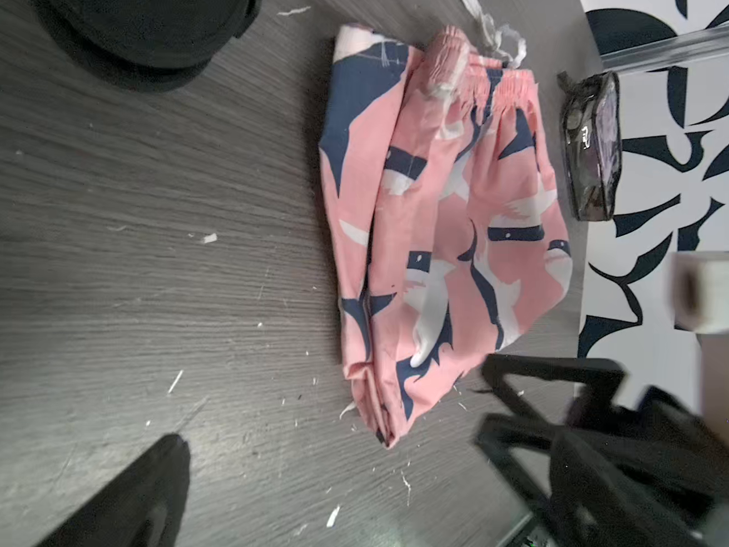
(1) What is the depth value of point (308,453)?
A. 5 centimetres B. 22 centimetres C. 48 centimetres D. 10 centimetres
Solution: B
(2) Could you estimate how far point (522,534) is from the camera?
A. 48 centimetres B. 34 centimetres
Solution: A
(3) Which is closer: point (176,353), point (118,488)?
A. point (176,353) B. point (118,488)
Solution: B
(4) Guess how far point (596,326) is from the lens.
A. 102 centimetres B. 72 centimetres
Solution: B
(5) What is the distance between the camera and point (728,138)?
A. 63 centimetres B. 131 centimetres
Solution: A
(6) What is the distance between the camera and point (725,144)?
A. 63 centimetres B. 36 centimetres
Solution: A
